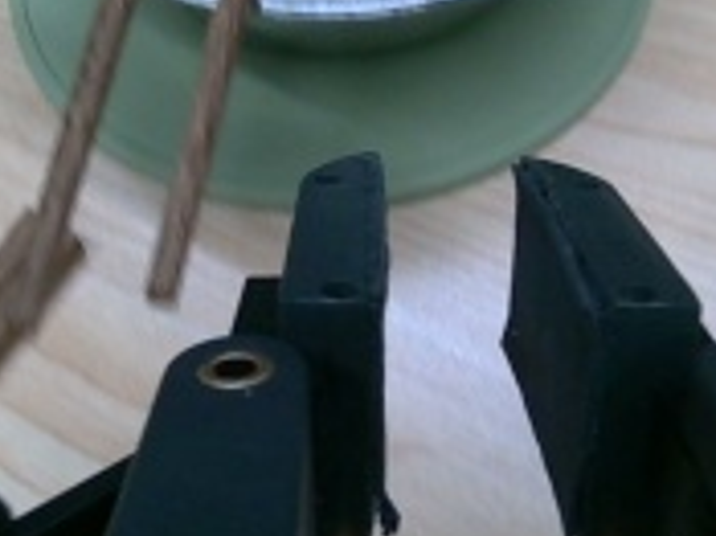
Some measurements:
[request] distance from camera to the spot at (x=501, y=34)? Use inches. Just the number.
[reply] 7.9
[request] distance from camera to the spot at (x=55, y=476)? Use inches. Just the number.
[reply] 6.5
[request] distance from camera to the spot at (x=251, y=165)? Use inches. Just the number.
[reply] 7.5
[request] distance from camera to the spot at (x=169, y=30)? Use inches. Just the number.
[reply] 8.1
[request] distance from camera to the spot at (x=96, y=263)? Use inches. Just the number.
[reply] 7.3
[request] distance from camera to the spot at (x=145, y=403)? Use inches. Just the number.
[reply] 6.7
